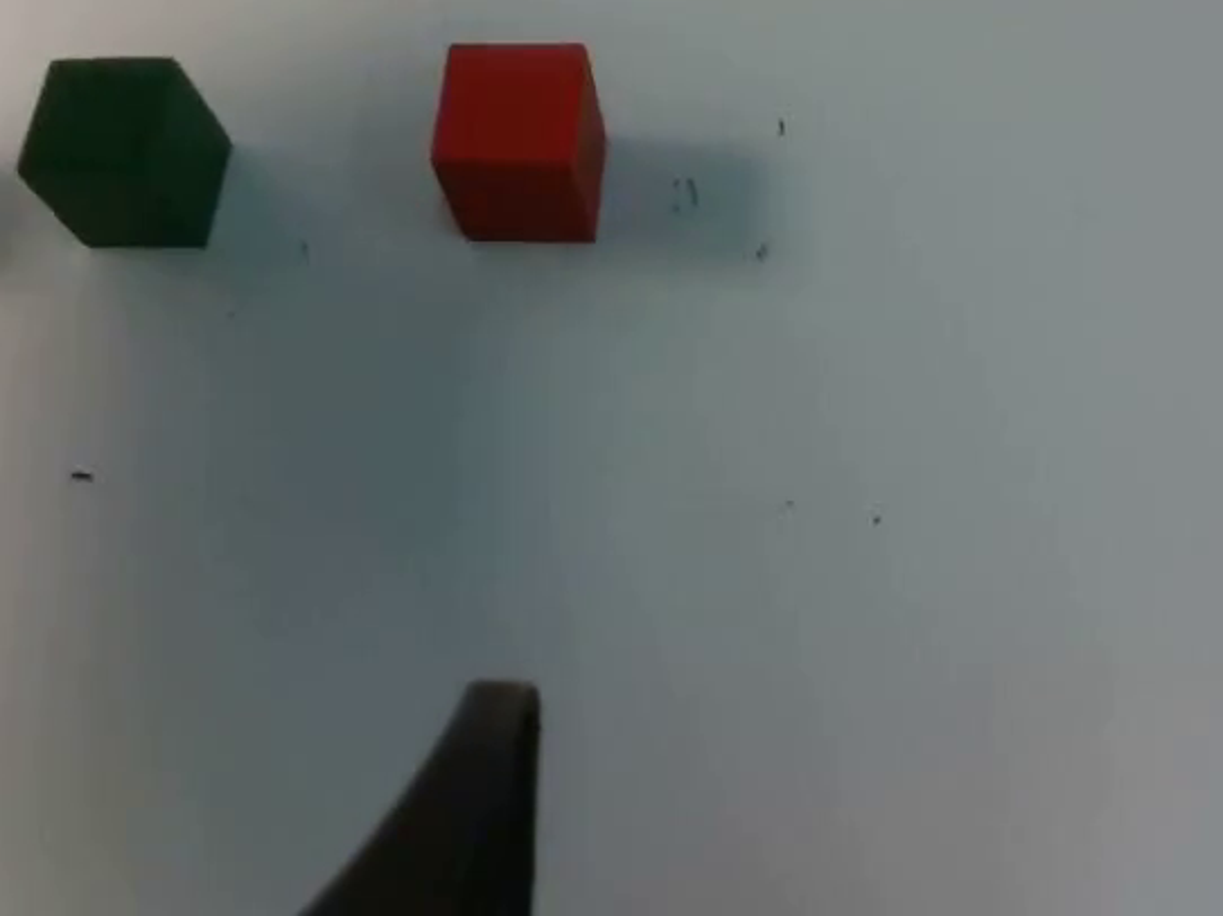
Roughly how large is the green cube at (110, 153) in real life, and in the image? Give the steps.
Real size ≈ 7.5 cm
Opposite edges: (21, 153), (229, 153)
Size in the image = 229 - 21 = 208 px
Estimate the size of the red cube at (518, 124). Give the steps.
Real size ≈ 6.7 cm
Opposite edges: (518, 46), (518, 240)
Size in the image = 240 - 46 = 194 px
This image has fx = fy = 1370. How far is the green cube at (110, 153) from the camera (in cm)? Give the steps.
Distance = focal length * real size / size in the image = 1370 * 7.5 / 208 = 49.4 cm
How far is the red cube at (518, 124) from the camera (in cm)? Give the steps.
Distance = focal length * real size / size in the image = 1370 * 6.7 / 194 = 47.3 cm
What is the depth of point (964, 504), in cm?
43.5
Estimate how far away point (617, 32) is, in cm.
53.8
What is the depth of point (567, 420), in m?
0.468
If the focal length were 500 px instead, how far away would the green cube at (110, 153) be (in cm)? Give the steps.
Distance = focal length * real size / size in the image = 500 * 7.5 / 208 = 18.0 cm
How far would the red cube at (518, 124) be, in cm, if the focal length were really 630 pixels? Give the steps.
Distance = focal length * real size / size in the image = 630 * 6.7 / 194 = 21.8 cm
